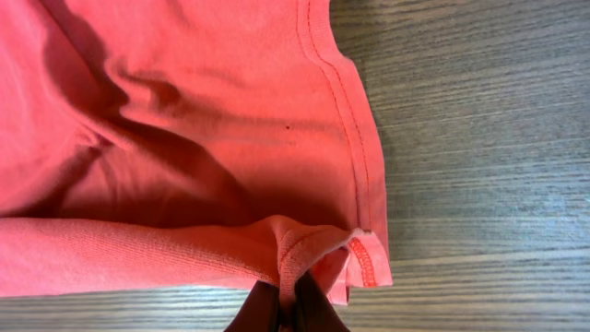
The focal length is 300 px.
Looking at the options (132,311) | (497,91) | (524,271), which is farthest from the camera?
(132,311)

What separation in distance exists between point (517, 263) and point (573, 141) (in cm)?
6.5

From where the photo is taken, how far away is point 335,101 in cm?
14.0

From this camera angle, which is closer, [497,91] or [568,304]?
[497,91]

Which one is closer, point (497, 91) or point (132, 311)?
point (497, 91)

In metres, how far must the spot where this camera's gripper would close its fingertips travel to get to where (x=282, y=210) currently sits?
0.07

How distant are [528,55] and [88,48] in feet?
0.69

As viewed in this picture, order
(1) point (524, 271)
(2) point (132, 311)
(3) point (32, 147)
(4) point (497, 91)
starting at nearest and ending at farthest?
(4) point (497, 91) < (1) point (524, 271) < (3) point (32, 147) < (2) point (132, 311)

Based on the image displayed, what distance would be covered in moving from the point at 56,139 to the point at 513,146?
9.64 inches

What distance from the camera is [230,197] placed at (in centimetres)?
16.5

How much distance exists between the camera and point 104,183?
0.18 meters

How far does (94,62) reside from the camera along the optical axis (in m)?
0.16

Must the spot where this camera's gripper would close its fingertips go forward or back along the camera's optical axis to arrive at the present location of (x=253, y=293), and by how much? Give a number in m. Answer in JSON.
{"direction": "back", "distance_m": 0.025}

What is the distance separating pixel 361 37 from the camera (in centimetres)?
13.4

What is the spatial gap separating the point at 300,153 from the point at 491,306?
0.14 metres

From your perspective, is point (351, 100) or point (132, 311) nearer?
point (351, 100)

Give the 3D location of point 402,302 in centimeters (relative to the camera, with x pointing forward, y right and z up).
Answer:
(17.3, 6.4, -8.0)

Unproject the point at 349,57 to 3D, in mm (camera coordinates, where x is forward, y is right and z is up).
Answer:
(137, 27, 49)

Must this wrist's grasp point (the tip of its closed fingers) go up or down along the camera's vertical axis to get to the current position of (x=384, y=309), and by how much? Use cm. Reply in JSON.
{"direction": "down", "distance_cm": 5.1}

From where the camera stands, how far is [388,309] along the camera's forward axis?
0.581 ft

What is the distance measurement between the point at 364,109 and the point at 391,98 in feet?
0.04

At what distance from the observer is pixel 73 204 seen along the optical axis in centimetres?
19.2

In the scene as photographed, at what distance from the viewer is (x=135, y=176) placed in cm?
17.2

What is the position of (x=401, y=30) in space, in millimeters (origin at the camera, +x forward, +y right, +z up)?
(129, 48, 58)

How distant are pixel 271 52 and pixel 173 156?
7.7cm

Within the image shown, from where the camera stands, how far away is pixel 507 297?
0.16 m

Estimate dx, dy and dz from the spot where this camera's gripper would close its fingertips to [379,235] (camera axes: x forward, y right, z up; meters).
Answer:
(0.058, 0.045, -0.001)
